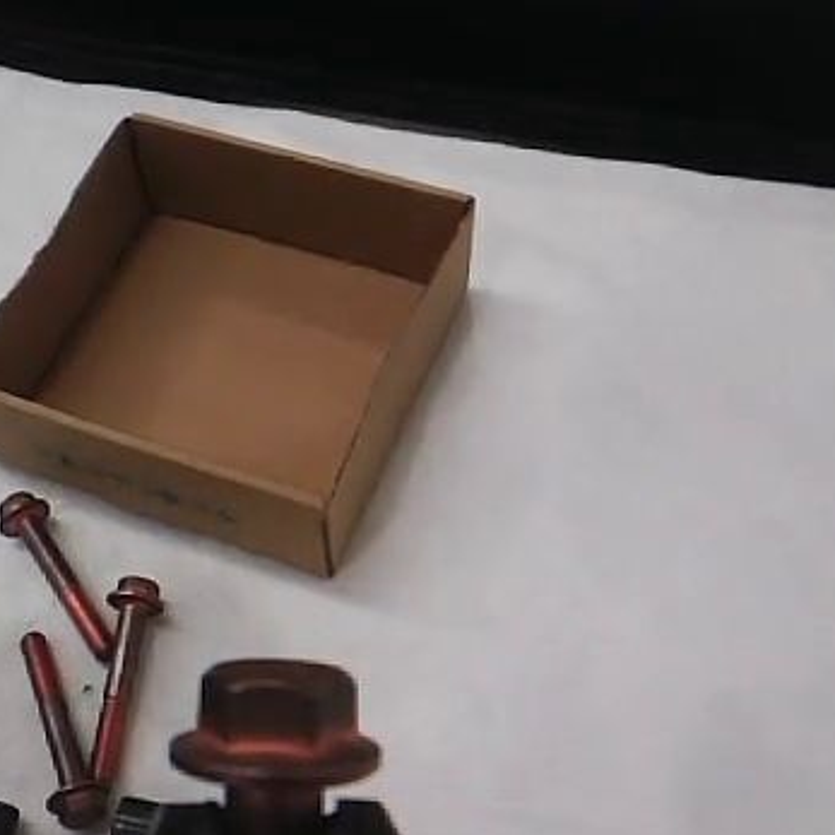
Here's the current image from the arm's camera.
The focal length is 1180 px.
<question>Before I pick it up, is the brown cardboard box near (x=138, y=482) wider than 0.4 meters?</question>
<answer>nope</answer>
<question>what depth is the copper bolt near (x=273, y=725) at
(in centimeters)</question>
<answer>10.6 centimeters</answer>
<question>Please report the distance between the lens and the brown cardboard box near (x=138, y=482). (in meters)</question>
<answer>0.417 meters</answer>
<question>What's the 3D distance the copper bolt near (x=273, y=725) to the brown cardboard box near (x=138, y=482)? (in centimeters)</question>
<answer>31.6 centimeters</answer>
